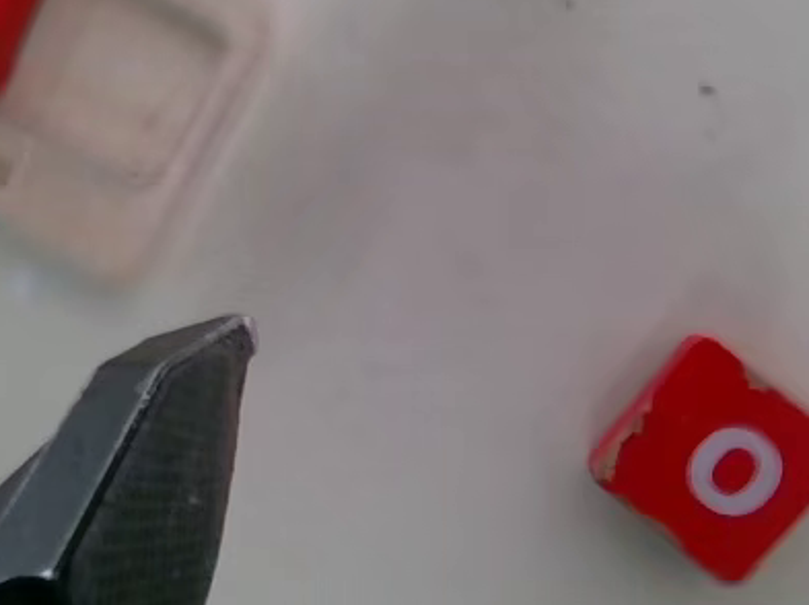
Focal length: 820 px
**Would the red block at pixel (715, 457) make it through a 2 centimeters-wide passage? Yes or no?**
No.

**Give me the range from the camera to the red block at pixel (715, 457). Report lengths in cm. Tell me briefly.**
The red block at pixel (715, 457) sits 14 centimeters from the camera.

